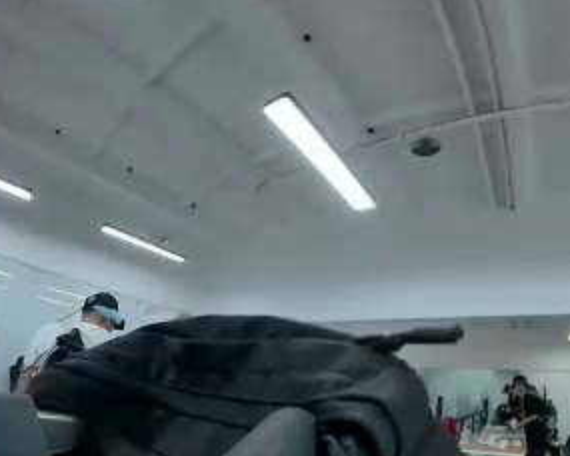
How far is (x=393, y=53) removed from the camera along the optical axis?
2.213 meters

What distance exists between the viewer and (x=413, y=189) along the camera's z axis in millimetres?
3389

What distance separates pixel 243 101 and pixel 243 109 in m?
0.097

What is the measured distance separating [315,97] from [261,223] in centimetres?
252.9

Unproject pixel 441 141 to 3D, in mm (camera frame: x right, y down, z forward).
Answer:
(1416, -908, 2716)

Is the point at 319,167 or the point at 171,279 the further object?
the point at 171,279

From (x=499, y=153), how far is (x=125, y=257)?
203.59 inches

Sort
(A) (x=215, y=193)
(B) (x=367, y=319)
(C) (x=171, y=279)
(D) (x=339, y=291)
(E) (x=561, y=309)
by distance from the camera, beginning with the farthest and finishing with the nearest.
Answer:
(C) (x=171, y=279) → (A) (x=215, y=193) → (D) (x=339, y=291) → (B) (x=367, y=319) → (E) (x=561, y=309)

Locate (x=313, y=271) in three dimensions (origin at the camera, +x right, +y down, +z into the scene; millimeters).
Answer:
(376, 582, 4189)

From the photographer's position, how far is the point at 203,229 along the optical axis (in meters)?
5.009

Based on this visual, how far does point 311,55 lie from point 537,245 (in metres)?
2.746

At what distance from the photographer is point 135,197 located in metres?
4.477

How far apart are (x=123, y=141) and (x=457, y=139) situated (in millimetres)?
3660

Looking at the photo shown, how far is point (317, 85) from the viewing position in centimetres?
265.4

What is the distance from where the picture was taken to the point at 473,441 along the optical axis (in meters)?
2.365

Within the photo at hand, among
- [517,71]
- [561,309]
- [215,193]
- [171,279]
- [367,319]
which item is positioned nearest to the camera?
[517,71]

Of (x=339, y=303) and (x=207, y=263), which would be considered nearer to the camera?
(x=339, y=303)

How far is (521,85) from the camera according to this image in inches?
70.44

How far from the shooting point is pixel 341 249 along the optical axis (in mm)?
4045

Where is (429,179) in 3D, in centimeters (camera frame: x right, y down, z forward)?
(153.5, -61.2, 317.6)

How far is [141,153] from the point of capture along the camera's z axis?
3912 mm

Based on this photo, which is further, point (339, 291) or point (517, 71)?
point (339, 291)

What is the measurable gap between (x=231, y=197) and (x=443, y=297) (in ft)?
10.240
